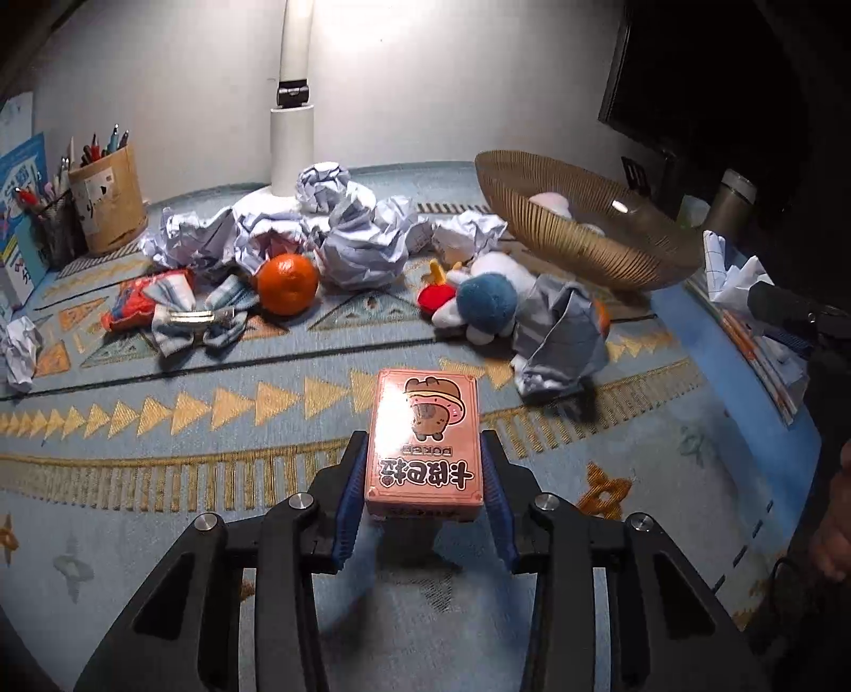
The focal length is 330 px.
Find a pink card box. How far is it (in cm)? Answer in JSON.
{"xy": [426, 442], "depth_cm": 11.2}
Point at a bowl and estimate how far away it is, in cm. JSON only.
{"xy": [585, 240], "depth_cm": 21.0}
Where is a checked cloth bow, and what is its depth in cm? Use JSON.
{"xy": [197, 314], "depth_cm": 17.1}
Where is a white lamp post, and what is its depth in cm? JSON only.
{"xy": [290, 149], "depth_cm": 26.6}
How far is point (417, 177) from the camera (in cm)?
39.6
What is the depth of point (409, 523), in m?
0.13
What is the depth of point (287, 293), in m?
0.19
